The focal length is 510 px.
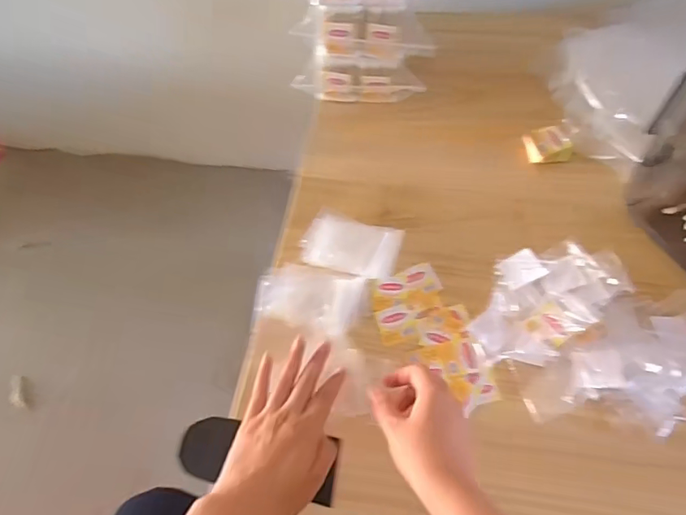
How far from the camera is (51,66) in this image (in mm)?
1321

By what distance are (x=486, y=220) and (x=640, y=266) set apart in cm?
19.7

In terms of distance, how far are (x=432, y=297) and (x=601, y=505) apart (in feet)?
1.032

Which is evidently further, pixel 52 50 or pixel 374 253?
pixel 52 50

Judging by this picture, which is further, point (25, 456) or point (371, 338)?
point (25, 456)

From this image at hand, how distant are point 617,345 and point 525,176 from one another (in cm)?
28.4

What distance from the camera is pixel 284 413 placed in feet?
1.504

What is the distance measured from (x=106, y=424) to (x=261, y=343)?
0.996m

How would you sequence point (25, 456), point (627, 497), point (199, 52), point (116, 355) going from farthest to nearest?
point (199, 52) → point (116, 355) → point (25, 456) → point (627, 497)

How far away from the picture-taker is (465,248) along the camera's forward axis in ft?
2.204

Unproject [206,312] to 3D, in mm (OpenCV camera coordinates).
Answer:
(-441, 177, 1645)

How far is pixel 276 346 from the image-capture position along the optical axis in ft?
1.859

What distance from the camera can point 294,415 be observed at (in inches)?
18.09

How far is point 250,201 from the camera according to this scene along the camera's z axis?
1.702 meters

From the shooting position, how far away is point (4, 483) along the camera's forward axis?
113.1cm

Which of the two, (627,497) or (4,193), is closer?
(627,497)

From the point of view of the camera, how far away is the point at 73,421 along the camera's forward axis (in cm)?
125.8

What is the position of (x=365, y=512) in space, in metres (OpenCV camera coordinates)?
(0.043, 0.476, 0.955)

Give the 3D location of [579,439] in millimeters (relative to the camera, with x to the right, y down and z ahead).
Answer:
(289, 221, 614)

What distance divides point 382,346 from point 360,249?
0.117m

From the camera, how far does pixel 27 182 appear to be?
141.9 cm

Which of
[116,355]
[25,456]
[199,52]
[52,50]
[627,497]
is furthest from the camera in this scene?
[199,52]

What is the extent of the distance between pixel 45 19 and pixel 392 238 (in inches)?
46.71
